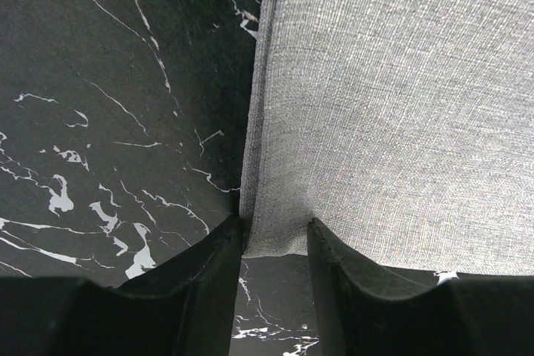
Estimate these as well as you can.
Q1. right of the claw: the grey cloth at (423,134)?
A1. Yep

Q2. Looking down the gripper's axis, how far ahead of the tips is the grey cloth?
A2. 1.4 centimetres

